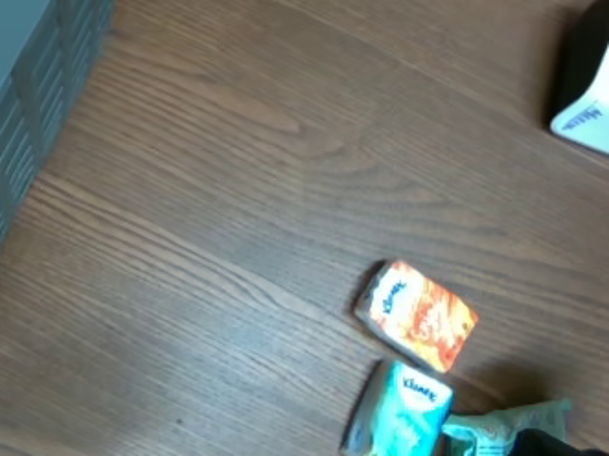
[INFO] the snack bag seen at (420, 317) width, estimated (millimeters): 53
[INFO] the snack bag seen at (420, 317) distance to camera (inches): 17
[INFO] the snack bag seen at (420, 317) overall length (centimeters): 8
